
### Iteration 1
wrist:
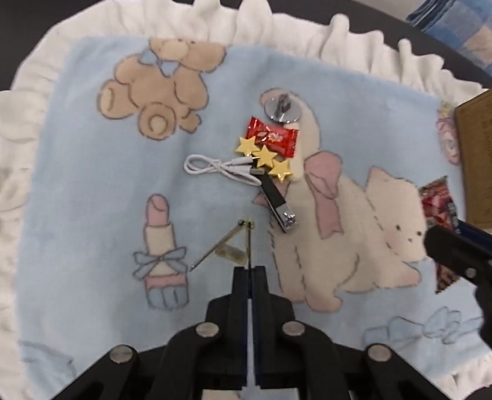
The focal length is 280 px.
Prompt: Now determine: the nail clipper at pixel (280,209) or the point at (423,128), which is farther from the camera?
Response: The point at (423,128)


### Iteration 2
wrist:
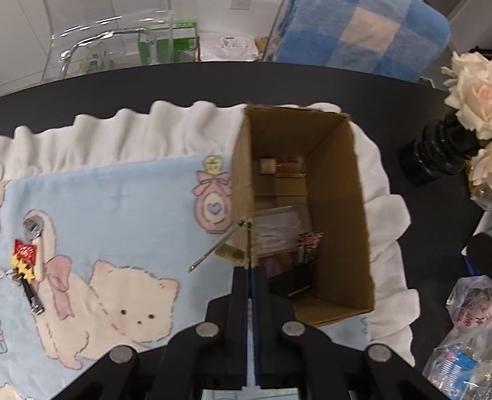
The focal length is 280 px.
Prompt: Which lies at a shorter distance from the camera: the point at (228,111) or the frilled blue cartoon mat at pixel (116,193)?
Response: The frilled blue cartoon mat at pixel (116,193)

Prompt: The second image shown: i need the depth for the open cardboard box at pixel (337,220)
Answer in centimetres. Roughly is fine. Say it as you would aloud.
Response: Twenty-nine centimetres

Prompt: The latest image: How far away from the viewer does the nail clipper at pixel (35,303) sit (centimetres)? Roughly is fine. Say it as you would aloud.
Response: Twenty-eight centimetres

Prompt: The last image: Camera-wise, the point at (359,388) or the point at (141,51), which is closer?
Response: The point at (359,388)

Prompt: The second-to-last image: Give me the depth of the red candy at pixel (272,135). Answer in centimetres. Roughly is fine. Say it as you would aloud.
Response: Twenty-six centimetres

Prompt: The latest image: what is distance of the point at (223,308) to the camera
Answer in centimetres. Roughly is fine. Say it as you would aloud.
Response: Ten centimetres

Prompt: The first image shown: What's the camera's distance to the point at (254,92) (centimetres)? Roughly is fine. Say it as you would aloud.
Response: Twenty-seven centimetres

